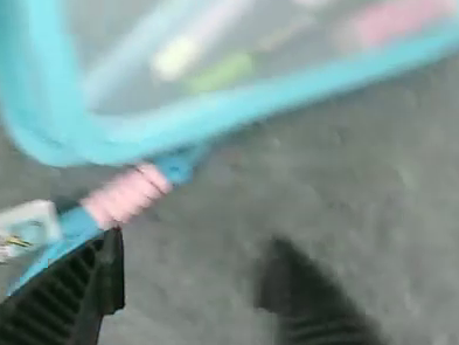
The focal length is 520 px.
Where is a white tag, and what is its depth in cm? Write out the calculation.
Location: (2, 235)
Opposite edges: (5, 211), (21, 253)
Apparent size = sqrt((21 - 5)**2 + (253 - 211)**2) = 45 px
Physical size ~ 1.8 cm
Distance = focal length * physical size / apparent size = 520 * 1.8 / 45 = 20.8 cm
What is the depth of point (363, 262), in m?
0.242
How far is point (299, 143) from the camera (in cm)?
23.4
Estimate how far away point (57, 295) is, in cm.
10.7
